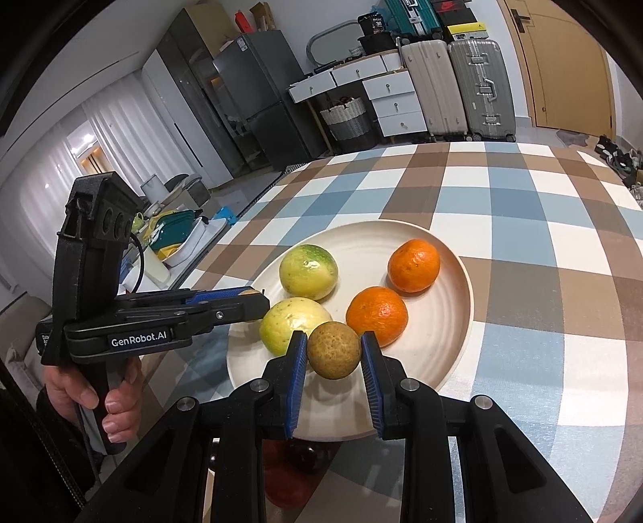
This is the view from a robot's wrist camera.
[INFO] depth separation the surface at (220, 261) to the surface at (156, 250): 357 millimetres
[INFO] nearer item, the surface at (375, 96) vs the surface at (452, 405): the surface at (452, 405)
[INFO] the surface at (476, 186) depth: 281 millimetres
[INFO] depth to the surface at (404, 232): 235 millimetres
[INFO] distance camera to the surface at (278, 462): 129 millimetres
